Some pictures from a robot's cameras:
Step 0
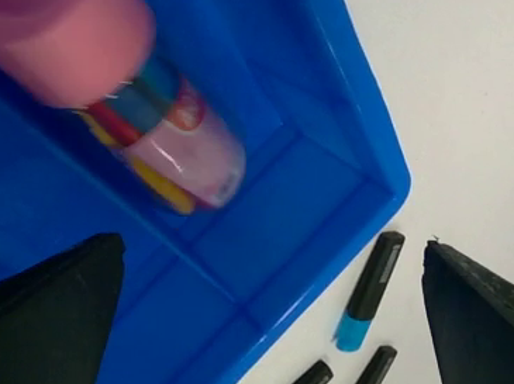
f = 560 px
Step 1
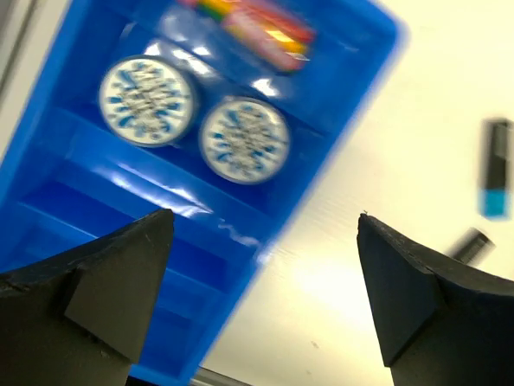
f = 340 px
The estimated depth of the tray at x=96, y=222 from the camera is 0.294m.
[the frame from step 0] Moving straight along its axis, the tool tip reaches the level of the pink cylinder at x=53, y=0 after 0.051m.
